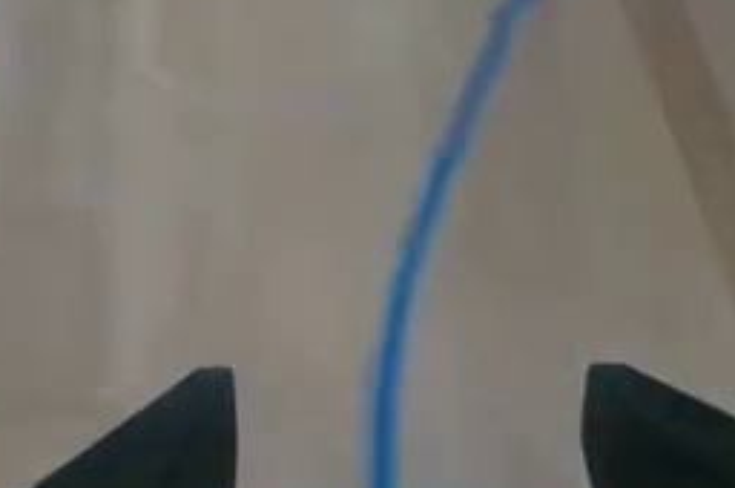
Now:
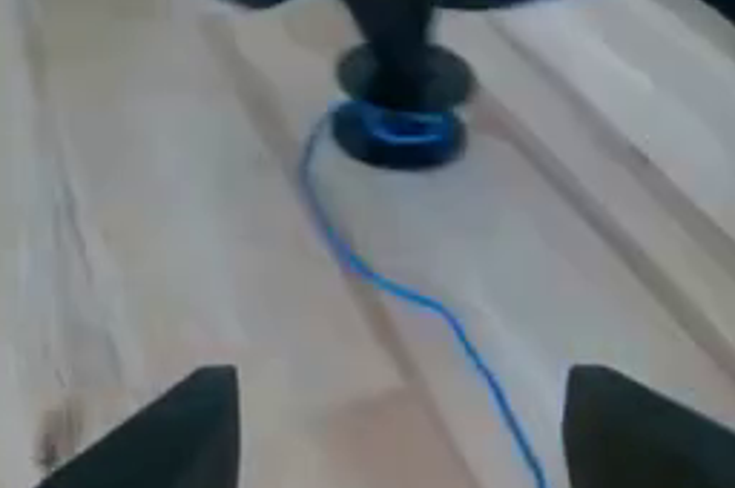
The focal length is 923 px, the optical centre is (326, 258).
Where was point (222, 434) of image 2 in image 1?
on the gripper
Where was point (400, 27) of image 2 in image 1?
out of view
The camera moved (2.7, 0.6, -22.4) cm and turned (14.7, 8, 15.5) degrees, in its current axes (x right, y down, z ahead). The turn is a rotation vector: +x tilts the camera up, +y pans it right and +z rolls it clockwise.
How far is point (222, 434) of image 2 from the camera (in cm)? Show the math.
Same point in image 1: it moves with the camera, so can't triangulate
Estimated depth ≈ 8.7 cm
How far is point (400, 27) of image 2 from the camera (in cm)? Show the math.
Same point in image 1: out of view, so can't triangulate
Estimated depth ≈ 40.5 cm
